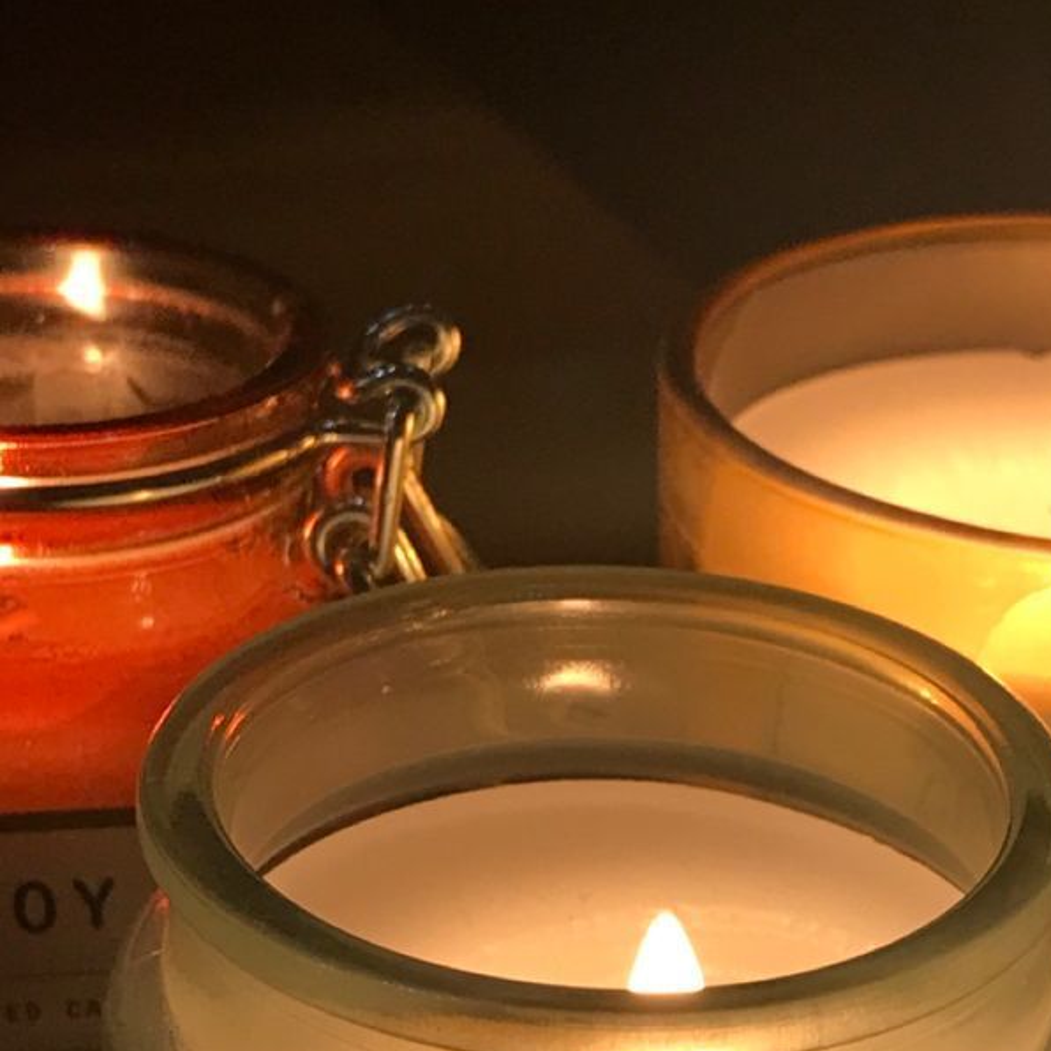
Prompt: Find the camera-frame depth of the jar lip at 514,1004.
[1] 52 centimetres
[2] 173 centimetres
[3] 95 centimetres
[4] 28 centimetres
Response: [4]

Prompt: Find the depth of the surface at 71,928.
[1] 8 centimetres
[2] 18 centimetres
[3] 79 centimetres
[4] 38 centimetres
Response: [4]

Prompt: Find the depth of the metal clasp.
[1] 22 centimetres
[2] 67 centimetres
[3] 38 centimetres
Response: [3]

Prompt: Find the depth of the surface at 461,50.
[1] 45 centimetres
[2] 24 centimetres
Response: [1]

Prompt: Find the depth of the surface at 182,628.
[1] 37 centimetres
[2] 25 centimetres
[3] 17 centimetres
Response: [1]

